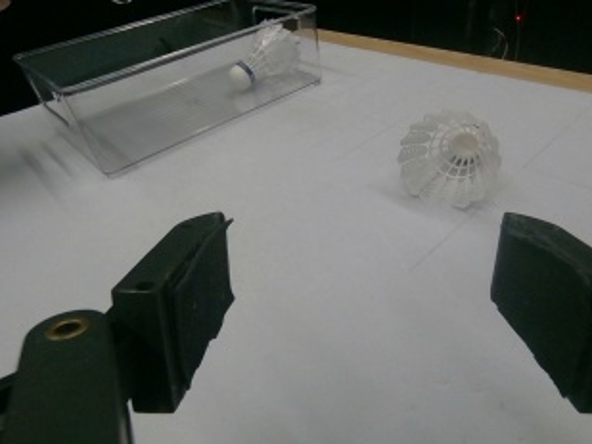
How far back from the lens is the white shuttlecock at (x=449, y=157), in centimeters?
26 cm.
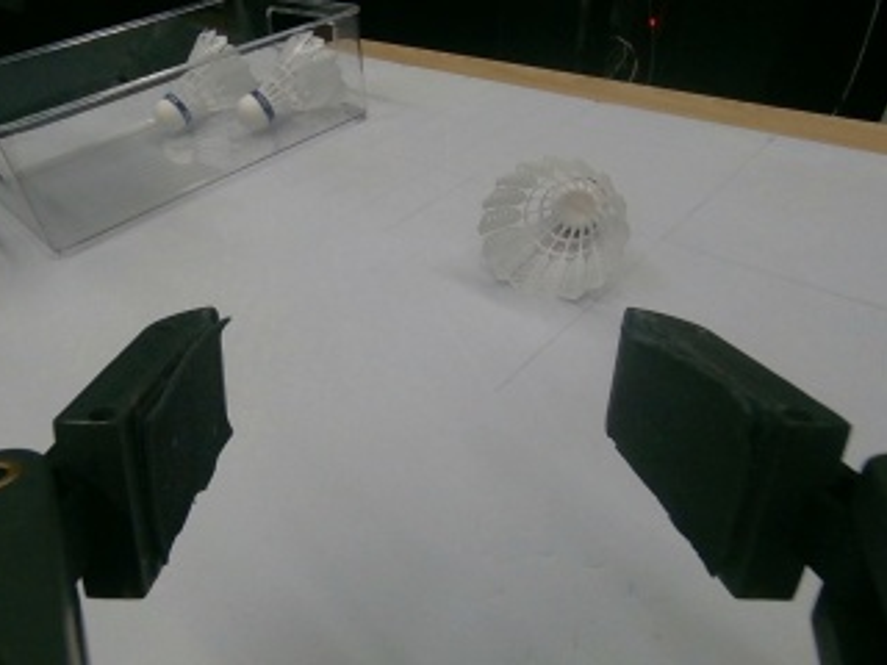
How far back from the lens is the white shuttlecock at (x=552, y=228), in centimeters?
26 cm.
